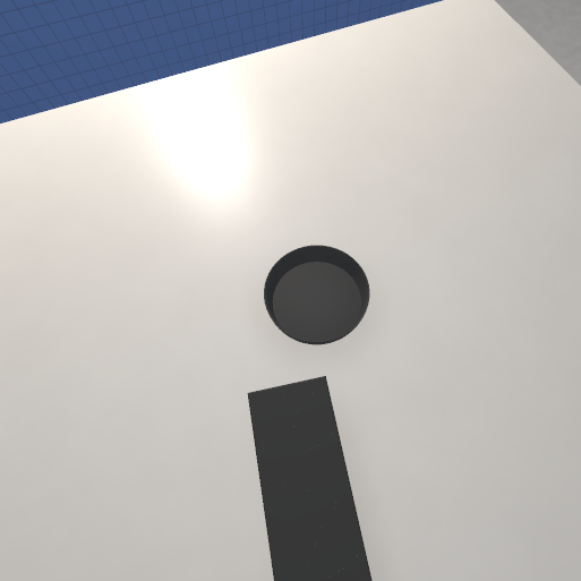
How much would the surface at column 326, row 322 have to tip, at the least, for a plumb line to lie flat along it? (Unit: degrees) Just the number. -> 90
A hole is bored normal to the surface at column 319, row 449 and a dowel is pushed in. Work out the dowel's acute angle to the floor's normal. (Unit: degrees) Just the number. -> 0
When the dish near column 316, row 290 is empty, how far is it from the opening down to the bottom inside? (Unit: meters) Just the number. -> 0.027
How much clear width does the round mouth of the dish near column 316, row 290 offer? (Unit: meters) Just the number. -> 0.112
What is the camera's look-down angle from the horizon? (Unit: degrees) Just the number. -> 65
